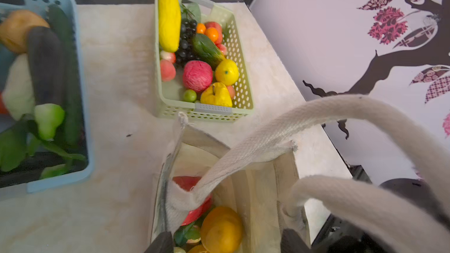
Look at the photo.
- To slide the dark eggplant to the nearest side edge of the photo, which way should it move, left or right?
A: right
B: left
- B
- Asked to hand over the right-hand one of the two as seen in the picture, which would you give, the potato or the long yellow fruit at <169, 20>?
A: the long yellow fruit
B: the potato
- A
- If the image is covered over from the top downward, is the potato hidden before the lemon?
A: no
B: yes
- B
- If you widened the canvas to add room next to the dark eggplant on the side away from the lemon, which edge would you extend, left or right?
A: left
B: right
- A
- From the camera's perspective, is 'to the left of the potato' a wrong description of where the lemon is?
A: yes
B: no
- A
